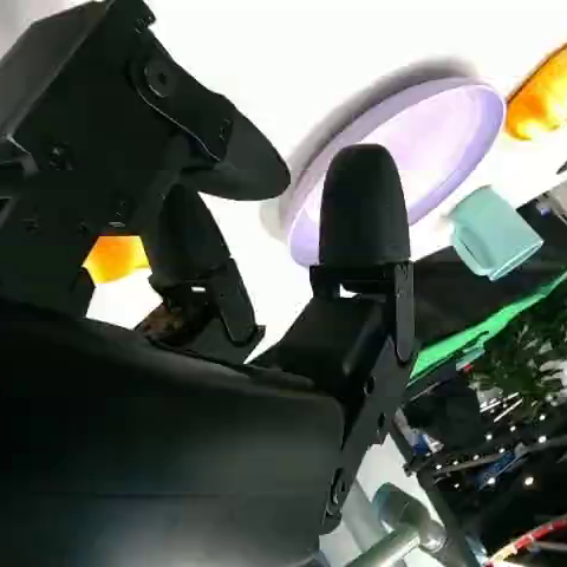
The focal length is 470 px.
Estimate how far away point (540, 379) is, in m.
3.926
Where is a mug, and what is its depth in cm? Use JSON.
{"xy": [494, 230], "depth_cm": 54.2}
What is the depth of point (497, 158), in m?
0.502
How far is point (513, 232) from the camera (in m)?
0.539
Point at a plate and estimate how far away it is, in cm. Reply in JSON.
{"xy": [429, 135], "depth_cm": 35.7}
